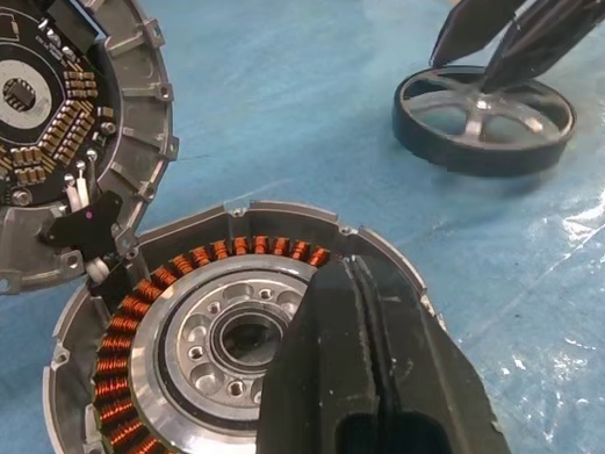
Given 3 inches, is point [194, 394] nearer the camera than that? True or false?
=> False
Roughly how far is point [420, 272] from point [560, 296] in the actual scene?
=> About 1.9 inches
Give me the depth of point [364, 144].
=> About 9.1 inches
